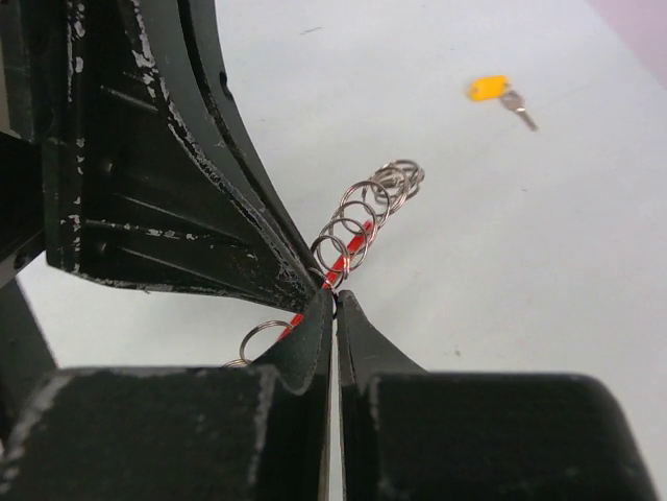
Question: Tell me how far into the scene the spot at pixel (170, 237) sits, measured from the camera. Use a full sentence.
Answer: Along the camera's viewing axis, the spot at pixel (170, 237) is 5.3 inches out.

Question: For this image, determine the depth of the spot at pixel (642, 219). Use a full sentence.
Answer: The z-distance from the camera to the spot at pixel (642, 219) is 16.6 inches.

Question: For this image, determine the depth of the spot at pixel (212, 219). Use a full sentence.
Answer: The estimated depth of the spot at pixel (212, 219) from the camera is 5.2 inches.

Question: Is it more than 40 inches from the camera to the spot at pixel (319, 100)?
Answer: No

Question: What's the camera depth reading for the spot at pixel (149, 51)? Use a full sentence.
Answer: The distance from the camera to the spot at pixel (149, 51) is 3.6 inches.

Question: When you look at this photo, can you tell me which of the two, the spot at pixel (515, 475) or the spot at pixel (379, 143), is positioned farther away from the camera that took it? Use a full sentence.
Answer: Of the pair the spot at pixel (515, 475) and the spot at pixel (379, 143), the one farther out is the spot at pixel (379, 143).

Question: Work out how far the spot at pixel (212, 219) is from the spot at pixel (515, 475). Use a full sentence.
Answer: The spot at pixel (515, 475) lies at a distance from the spot at pixel (212, 219) of about 4.7 inches.

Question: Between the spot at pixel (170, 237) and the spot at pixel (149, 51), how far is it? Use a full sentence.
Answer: In the real scene, the spot at pixel (149, 51) and the spot at pixel (170, 237) are separated by 2.4 inches, point to point.

